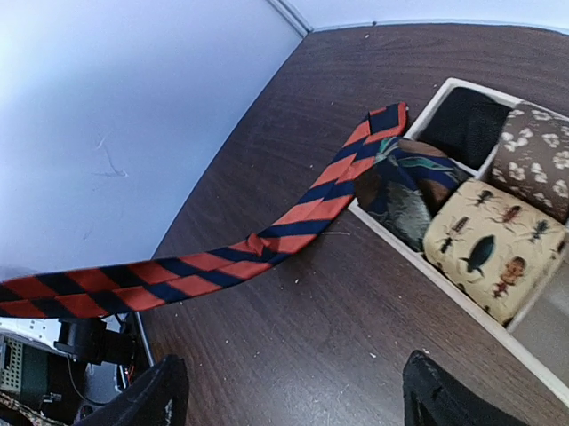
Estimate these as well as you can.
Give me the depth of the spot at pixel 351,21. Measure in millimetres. around 505 mm
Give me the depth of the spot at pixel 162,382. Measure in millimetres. around 73 mm
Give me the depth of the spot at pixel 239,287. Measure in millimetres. around 381 mm
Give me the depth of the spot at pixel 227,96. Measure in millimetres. around 604 mm
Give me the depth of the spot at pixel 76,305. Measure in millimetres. around 184 mm
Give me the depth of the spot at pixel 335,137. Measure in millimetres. around 387 mm
